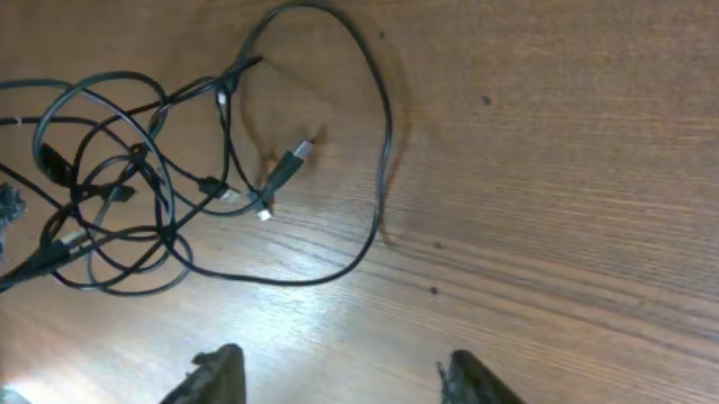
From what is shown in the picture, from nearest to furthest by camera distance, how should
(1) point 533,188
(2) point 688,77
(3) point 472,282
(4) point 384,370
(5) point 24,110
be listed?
(2) point 688,77, (1) point 533,188, (3) point 472,282, (4) point 384,370, (5) point 24,110

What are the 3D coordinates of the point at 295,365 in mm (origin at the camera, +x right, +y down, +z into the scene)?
(-51, 129, 406)

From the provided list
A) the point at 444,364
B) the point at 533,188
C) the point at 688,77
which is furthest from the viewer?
the point at 444,364

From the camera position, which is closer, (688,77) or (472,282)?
(688,77)

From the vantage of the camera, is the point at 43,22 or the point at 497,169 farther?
the point at 43,22

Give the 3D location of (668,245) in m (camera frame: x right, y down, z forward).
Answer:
(0.138, 0.019, 0.230)

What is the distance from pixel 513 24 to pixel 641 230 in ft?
0.38

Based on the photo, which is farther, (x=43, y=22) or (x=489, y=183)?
(x=43, y=22)

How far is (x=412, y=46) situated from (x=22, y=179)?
1.868 ft

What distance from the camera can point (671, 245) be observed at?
229 millimetres

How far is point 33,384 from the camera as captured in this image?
0.82 m

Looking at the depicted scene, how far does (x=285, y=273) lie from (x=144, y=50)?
0.23 meters

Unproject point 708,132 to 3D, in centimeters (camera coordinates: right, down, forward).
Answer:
(14.5, -2.9, 21.1)

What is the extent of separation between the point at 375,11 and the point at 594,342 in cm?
21.3

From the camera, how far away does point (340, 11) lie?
30.2cm

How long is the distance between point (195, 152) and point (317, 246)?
14.1cm

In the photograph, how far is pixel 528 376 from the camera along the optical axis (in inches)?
11.31

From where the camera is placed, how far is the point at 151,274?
0.51 metres

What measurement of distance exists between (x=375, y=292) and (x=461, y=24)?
0.574 ft

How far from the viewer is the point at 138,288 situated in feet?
1.74

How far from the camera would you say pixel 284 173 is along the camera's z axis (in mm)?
355

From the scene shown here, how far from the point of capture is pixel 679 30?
0.684ft

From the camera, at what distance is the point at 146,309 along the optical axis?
52.9 cm
